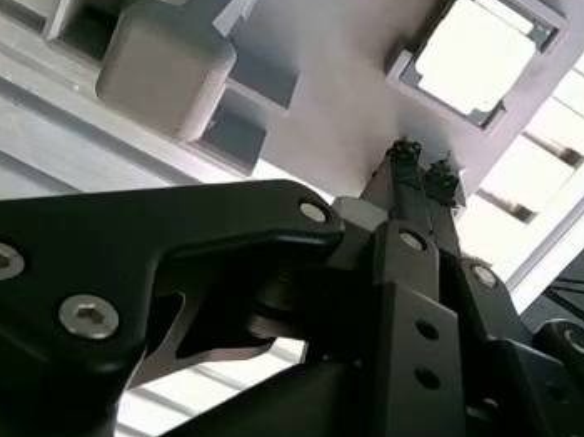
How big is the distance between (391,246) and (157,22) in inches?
3.68

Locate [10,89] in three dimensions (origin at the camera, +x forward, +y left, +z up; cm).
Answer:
(34.5, 13.9, 6.4)

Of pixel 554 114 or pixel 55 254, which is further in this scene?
pixel 554 114

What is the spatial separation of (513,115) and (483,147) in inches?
0.85

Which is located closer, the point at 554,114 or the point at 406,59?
the point at 406,59

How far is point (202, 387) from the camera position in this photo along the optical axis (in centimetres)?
43.9

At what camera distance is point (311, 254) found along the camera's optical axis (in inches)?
4.41

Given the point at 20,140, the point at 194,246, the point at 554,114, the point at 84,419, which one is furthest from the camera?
the point at 20,140

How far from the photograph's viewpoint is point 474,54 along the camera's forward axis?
28.9 cm

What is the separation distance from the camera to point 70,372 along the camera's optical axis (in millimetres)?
70

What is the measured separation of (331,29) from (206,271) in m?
0.23

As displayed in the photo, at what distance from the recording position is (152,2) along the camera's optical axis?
0.18 m

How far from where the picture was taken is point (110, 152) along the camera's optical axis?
357 millimetres

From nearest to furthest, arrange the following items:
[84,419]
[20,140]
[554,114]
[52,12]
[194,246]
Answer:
[84,419]
[194,246]
[52,12]
[554,114]
[20,140]

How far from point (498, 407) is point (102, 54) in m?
0.25

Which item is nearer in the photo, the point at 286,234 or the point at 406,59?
the point at 286,234

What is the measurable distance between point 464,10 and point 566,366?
21.0cm

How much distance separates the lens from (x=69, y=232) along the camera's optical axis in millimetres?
87

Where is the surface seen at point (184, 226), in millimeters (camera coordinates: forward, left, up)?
(98, 15, -1)

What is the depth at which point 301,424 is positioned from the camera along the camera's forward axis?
0.08 meters

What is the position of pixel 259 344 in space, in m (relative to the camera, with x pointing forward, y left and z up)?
(0.119, 0.006, -0.023)

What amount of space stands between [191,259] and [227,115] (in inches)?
9.44

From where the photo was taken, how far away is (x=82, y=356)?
7.1 centimetres
